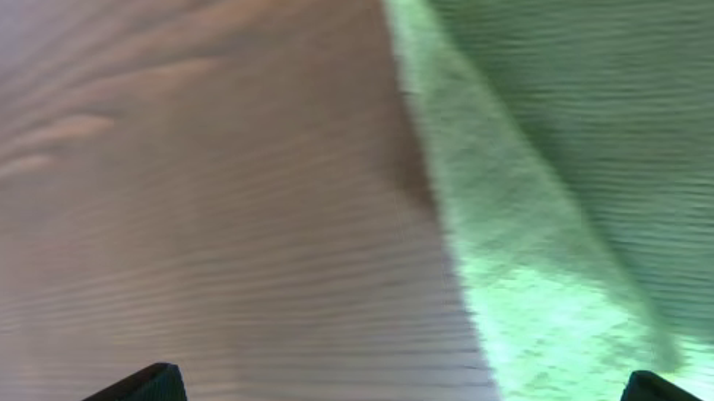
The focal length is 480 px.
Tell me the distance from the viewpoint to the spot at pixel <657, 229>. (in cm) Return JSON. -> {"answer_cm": 11.2}
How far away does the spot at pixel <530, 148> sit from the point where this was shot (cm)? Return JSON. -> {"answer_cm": 12.7}
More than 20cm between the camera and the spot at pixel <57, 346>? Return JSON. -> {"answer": true}
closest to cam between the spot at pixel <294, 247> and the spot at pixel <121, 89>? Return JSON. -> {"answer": "spot at pixel <294, 247>"}
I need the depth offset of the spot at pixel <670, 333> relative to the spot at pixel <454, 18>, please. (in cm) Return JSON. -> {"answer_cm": -2.4}
